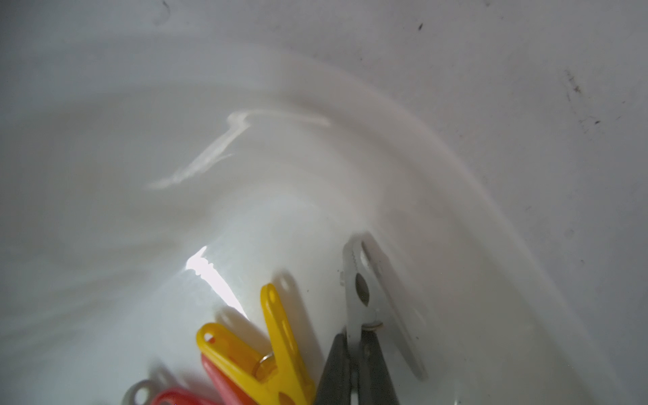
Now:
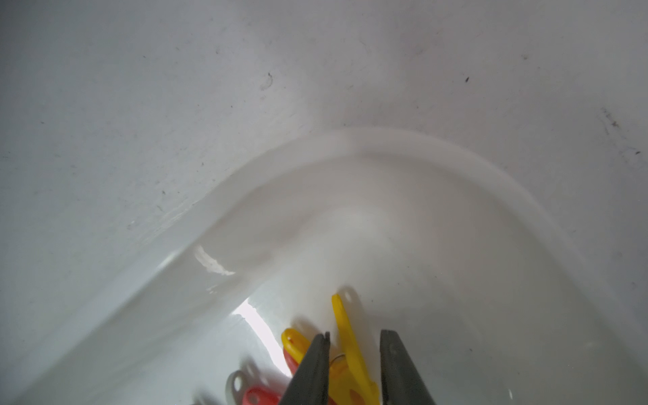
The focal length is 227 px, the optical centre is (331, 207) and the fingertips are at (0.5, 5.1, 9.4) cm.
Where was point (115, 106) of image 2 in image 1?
out of view
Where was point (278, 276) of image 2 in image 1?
[190, 266]
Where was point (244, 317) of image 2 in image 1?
[149, 315]
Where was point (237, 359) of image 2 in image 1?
[144, 366]
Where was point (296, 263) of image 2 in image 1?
[214, 250]
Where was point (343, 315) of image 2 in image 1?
[276, 308]
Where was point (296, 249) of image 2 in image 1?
[214, 233]
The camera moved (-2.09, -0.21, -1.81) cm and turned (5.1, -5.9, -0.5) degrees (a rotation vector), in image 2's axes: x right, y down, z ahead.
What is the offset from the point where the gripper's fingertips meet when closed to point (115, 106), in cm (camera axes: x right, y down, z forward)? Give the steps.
In image 1: out of view, so can't triangulate
Depth ≈ 11.7 cm
Right of the camera ≈ -11.2 cm
Down from the camera ≈ -4.9 cm
Offset = (right, down, depth) − fingertips = (-11.2, -4.9, 11.7) − (0.5, 5.1, 9.4) = (-11.7, -10.0, 2.3) cm
Between the fingers? no
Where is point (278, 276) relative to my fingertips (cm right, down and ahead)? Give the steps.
In image 1: (190, 266)
Lens distortion: small
With the camera's turn undone = (190, 266) rotated by (-5.1, 5.9, 0.5) degrees = (217, 283)
Parallax in x = 217 − 278 = -61 px
Pixels from centre = 217 − 331 = -114 px
Depth = (focal length × move right − pixels from centre × move ahead) ÷ parallax = (227 × (-2.09) − (-114) × (-1.81)) ÷ (-61) = (-474.43 − 206.34) ÷ (-61) = -680.77 ÷ (-61) = 11.2 cm
Right of the camera ≈ -2.6 cm
Down from the camera ≈ 3.2 cm
Offset = (right, down, depth) − fingertips = (-2.6, 3.2, 11.2) − (0.5, 5.1, 9.4) = (-3.1, -1.9, 1.8) cm
Between the fingers? no
